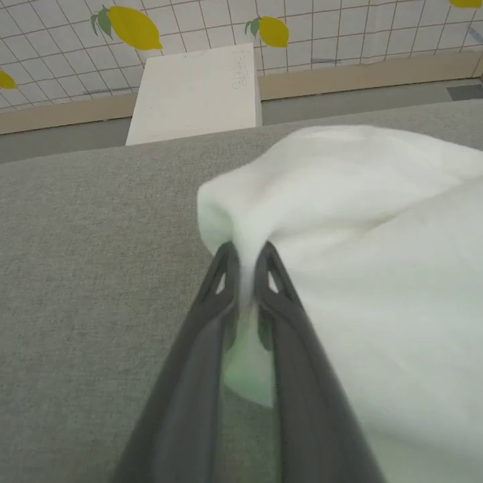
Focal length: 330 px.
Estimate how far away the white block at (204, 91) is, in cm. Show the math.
True span ≈ 22.7 cm
Endpoints: (136, 102), (257, 84)
Span in pixels = √((257 - 136)² + (102 - 84)²) = 122 px
Distance from the camera = focal length · true span / span in pixels = 330 · 22.7 / 122 = 61.4 cm
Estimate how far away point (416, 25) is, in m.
0.614
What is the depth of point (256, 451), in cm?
11.8
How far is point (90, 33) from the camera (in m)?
0.626
